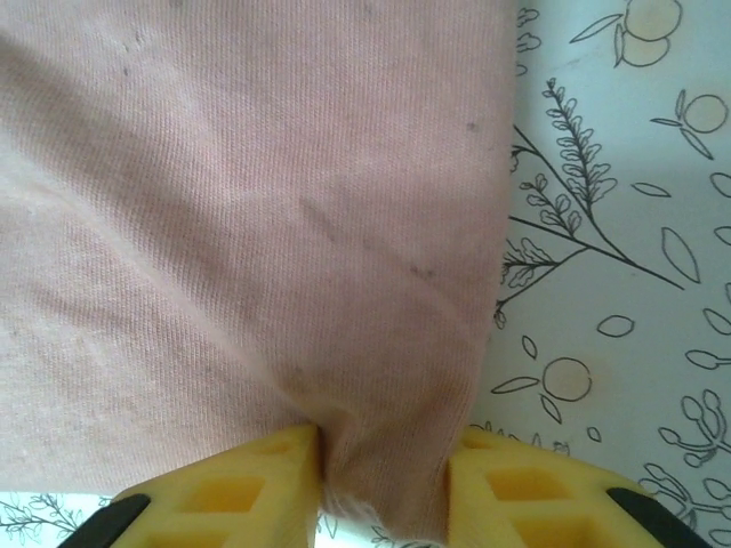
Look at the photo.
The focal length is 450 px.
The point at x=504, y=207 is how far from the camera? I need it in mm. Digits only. 87
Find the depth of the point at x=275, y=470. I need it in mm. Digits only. 70
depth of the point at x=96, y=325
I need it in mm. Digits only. 95
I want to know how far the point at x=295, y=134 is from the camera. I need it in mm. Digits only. 86
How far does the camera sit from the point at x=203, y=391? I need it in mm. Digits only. 94
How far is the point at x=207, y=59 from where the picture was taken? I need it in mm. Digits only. 86
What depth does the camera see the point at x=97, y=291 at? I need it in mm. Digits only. 95
